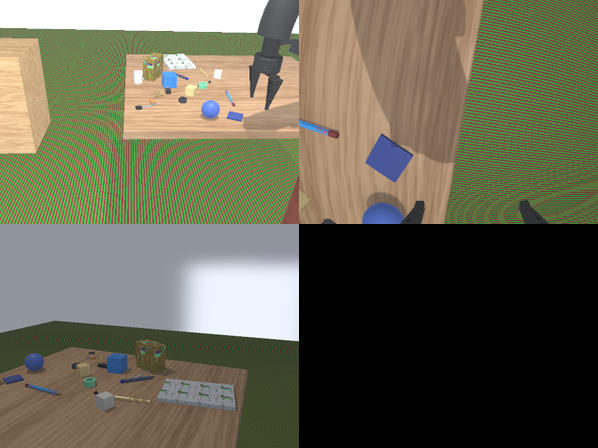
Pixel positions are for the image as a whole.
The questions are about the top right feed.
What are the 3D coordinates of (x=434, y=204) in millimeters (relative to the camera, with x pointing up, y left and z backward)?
(-123, 20, -253)

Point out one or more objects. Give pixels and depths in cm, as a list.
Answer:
- tile (388, 158): 23.7 cm
- ball (381, 221): 20.9 cm
- pencil (307, 125): 23.0 cm

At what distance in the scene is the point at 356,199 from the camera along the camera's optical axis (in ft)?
0.847

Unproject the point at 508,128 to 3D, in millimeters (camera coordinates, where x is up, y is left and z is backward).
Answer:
(-92, -340, -1123)

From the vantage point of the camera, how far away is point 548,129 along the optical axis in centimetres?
111.4

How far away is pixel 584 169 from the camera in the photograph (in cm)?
115.8

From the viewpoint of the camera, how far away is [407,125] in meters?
0.233

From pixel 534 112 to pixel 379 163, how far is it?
1033 mm

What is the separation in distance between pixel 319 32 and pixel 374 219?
9.39 inches

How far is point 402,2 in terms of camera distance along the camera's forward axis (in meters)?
0.206

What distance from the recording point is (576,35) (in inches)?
39.14

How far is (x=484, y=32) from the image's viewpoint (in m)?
1.025

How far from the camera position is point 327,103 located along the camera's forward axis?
23.2 cm
